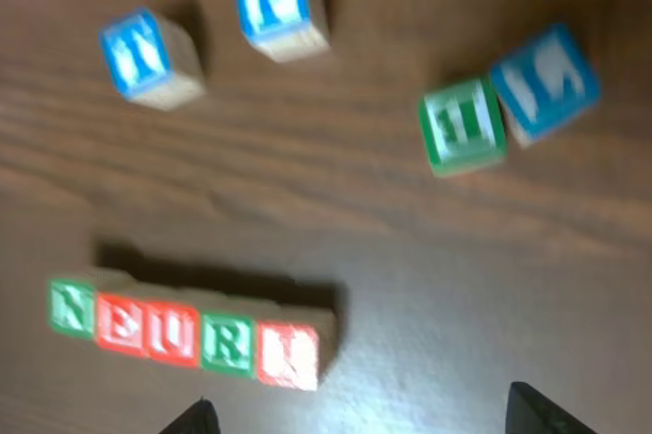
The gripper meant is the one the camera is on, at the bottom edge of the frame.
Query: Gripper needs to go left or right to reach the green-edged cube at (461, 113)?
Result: right
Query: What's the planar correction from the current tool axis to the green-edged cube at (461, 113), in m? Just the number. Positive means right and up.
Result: (0.04, 0.05)
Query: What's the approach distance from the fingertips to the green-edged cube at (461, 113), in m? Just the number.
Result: 0.12
